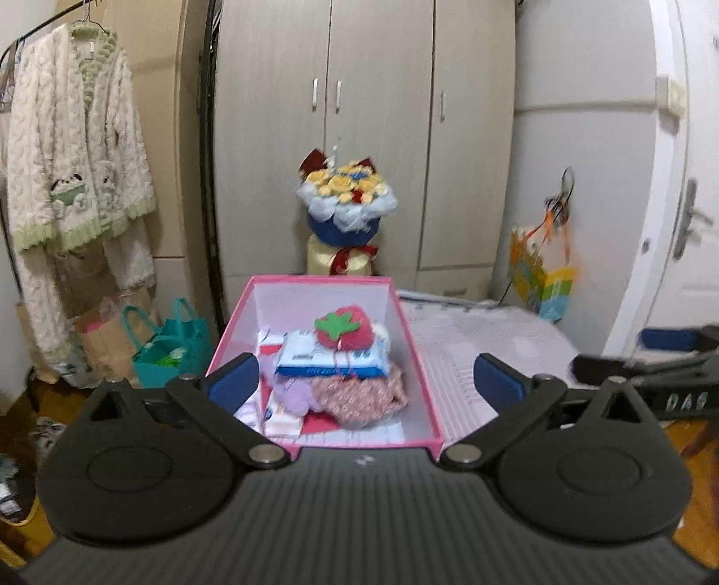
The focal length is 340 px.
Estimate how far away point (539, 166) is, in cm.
102.8
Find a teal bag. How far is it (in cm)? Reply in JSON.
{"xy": [171, 351], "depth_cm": 99.6}
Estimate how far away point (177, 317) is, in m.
0.912
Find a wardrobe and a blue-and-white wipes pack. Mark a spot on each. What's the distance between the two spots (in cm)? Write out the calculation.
Wardrobe: at (360, 113), depth ≈ 99.4 cm
Blue-and-white wipes pack: at (333, 358), depth ≈ 35.3 cm
Offset across the image ≈ 61.7 cm
Depth offset = 99.4 - 35.3 = 64.1 cm
Straight-line distance = √(offset across the image² + depth offset²) = √(61.7² + 64.1²) = 89.0 cm
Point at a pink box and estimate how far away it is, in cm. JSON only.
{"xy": [414, 361], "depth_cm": 33.8}
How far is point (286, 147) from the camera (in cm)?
99.1
